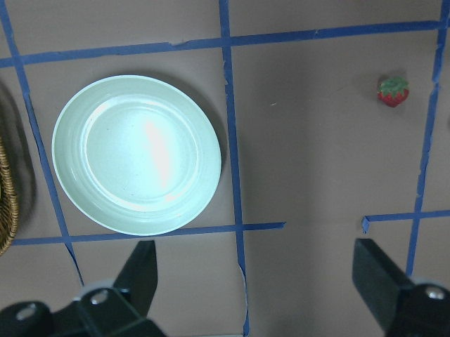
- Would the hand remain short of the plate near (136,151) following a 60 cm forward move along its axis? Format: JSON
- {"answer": false}
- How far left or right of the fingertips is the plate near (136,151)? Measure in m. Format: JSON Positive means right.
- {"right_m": -0.131}
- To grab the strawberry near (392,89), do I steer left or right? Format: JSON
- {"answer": "right"}
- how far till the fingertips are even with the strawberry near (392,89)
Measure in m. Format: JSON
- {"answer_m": 0.220}
